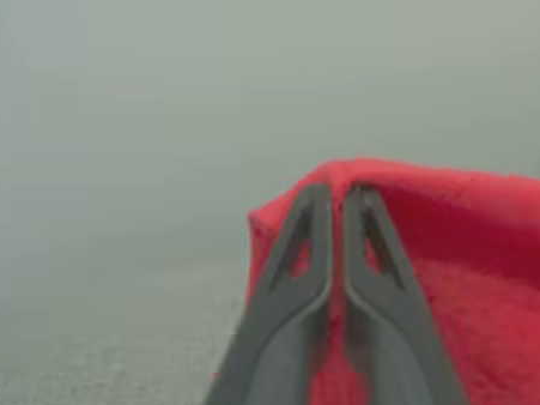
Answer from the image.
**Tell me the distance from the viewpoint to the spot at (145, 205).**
Approximately 24.6 inches

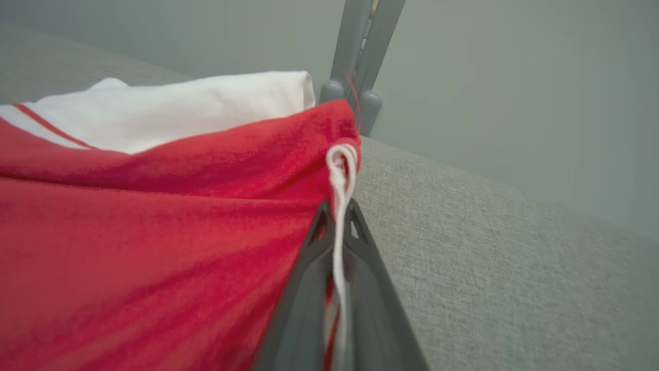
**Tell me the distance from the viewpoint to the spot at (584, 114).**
Approximately 15.3 inches

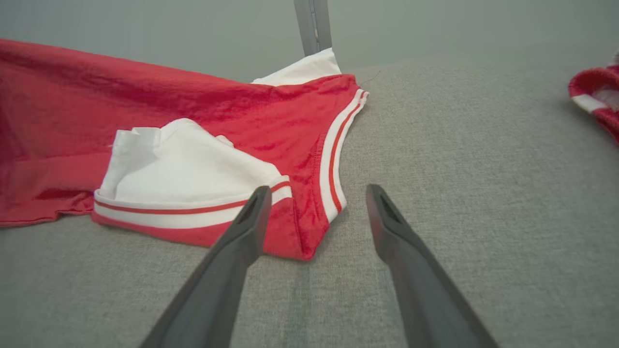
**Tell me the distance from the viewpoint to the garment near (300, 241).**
Approximately 5.7 inches

